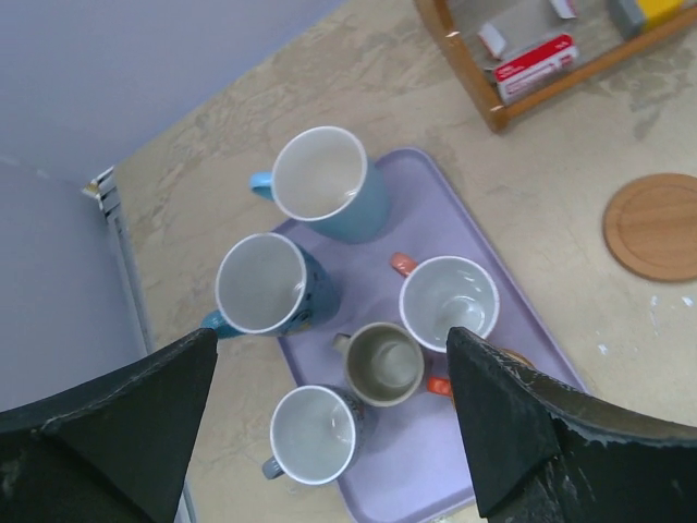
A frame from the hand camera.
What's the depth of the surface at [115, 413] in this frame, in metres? Approx. 0.083 m
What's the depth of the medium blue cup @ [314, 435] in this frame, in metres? Approx. 0.347 m
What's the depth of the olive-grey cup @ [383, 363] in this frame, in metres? Approx. 0.386 m
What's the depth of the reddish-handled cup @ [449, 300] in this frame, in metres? Approx. 0.375 m
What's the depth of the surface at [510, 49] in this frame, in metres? Approx. 0.407 m
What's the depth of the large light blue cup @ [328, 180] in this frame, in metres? Approx. 0.394 m
